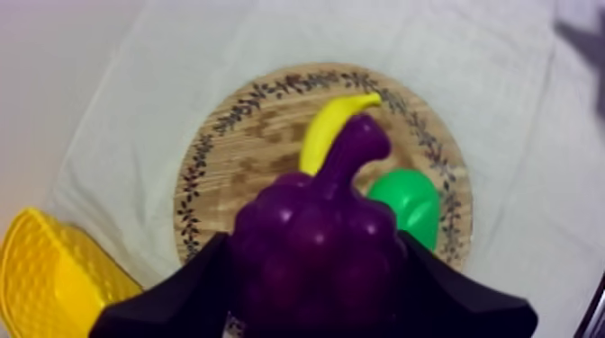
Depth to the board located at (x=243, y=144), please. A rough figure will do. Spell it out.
Thirty-nine centimetres.
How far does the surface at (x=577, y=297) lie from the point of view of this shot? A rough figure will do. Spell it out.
Twenty-eight centimetres.
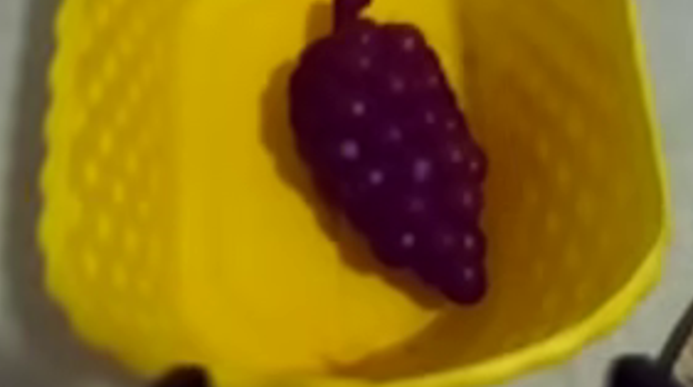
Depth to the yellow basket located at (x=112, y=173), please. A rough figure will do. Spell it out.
Thirty-three centimetres.
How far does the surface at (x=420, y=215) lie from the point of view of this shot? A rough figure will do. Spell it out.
Thirty-six centimetres.
